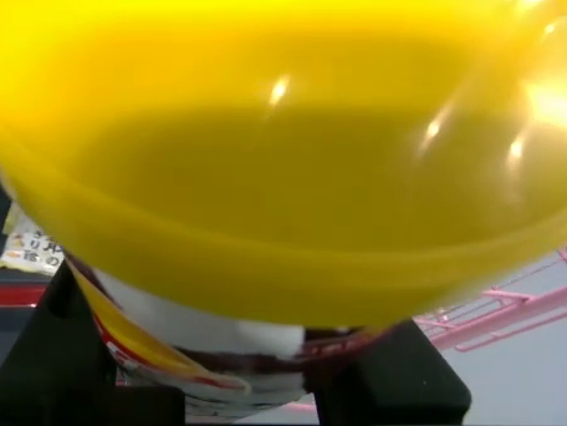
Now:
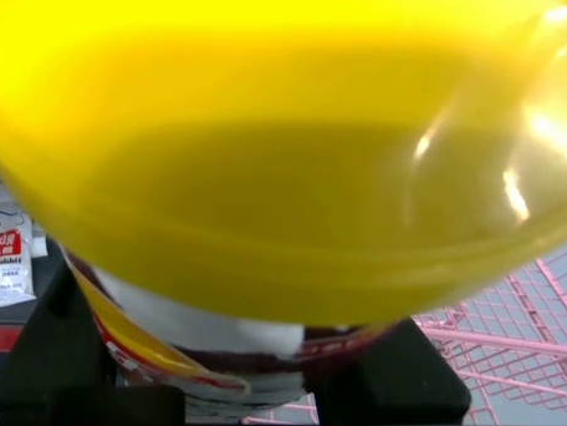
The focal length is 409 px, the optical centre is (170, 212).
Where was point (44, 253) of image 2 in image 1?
out of view
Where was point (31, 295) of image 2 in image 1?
out of view
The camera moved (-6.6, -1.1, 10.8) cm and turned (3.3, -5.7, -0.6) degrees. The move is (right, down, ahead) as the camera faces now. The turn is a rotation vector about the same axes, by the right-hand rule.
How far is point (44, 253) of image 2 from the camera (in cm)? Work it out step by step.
Match in image 1: out of view, so can't triangulate
Depth by eye ≈ 65.6 cm
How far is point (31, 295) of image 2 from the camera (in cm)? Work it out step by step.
Match in image 1: out of view, so can't triangulate
Depth by eye ≈ 61.5 cm
